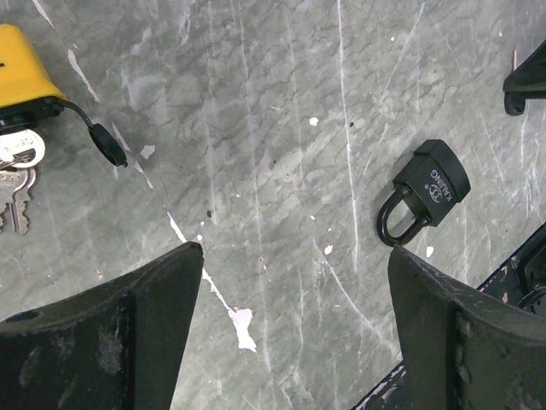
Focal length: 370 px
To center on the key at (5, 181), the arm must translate left.
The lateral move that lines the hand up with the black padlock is 10.1cm right.
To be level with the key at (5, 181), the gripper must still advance 4.3cm.
